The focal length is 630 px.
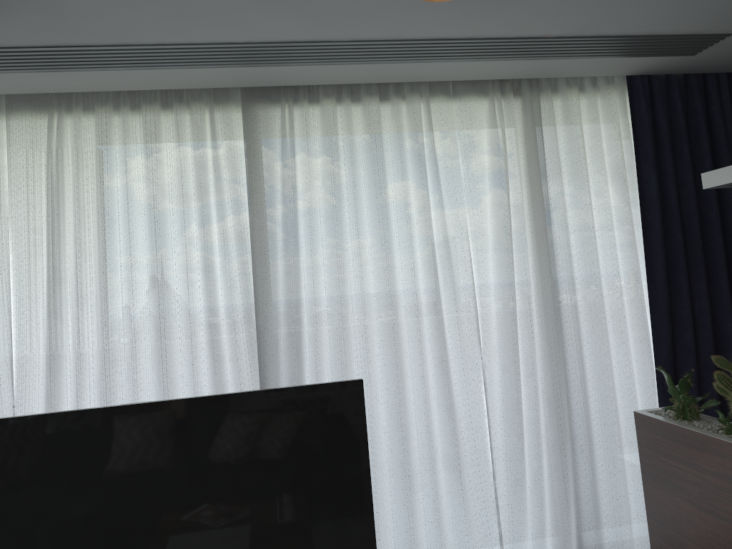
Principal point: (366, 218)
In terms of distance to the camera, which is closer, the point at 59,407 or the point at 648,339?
the point at 59,407

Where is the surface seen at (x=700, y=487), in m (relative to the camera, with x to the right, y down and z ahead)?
(1.14, 0.91, 2.15)

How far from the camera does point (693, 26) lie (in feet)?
9.08

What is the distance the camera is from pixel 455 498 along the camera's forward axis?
3.08 m

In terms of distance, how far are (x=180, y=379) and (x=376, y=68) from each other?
1742 millimetres

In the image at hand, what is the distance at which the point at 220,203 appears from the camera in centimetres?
307

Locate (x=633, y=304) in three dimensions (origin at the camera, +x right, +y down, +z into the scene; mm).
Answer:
(1420, 460, 3349)

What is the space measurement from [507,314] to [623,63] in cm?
140

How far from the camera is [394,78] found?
3.13 m

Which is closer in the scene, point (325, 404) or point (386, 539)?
point (325, 404)

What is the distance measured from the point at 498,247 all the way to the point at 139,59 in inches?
76.1

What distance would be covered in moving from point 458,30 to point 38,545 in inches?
87.9

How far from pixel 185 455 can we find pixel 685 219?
2.87 metres

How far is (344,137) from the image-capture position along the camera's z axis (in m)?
3.23

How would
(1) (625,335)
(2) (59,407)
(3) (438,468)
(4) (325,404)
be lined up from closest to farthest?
(4) (325,404) → (2) (59,407) → (3) (438,468) → (1) (625,335)

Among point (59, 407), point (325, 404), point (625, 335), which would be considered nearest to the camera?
point (325, 404)

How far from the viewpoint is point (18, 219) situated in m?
2.94

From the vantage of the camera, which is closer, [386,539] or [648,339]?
[386,539]

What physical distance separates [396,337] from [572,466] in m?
1.14

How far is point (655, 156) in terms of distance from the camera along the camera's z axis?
11.1ft

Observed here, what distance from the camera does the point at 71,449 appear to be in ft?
5.35

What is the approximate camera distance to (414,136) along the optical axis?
3241mm

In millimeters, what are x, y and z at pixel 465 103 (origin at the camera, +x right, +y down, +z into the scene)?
(524, -607, 3339)
